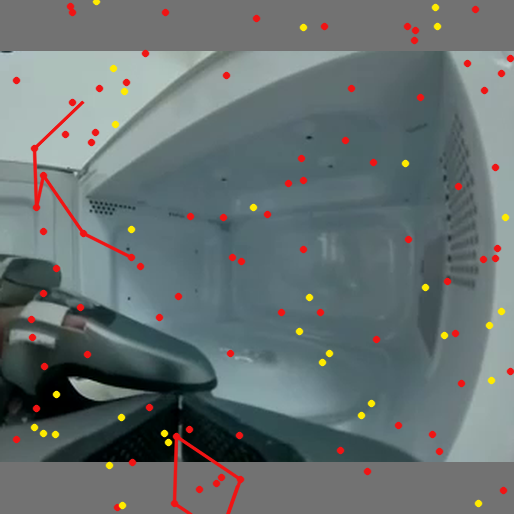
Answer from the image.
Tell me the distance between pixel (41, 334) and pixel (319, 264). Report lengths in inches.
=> Best guess: 13.0 inches.
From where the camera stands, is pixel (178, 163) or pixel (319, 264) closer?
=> That would be pixel (178, 163).
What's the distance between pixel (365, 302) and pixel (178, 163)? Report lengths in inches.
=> Around 11.2 inches, point to point.
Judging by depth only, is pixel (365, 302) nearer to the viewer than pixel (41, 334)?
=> No
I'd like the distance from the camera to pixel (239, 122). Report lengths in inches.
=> 4.3 inches or so.
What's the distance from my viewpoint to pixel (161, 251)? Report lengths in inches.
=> About 11.6 inches.
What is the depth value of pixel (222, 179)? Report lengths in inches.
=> The depth is 9.9 inches.
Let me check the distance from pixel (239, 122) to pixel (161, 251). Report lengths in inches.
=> Somewhere around 9.0 inches.
